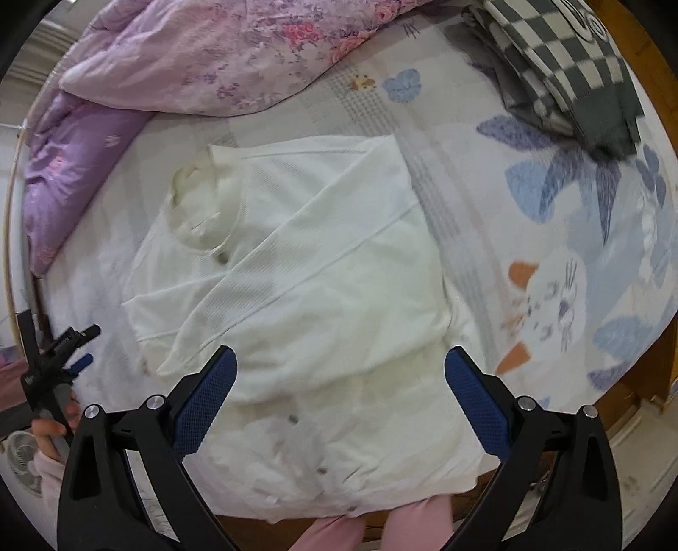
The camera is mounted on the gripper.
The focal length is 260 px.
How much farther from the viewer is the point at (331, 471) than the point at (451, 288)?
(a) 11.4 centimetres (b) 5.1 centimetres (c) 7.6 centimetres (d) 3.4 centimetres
b
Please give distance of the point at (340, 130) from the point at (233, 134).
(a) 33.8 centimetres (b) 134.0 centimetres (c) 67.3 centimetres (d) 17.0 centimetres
d
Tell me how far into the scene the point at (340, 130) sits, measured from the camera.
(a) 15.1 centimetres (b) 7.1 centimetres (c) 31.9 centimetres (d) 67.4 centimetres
c
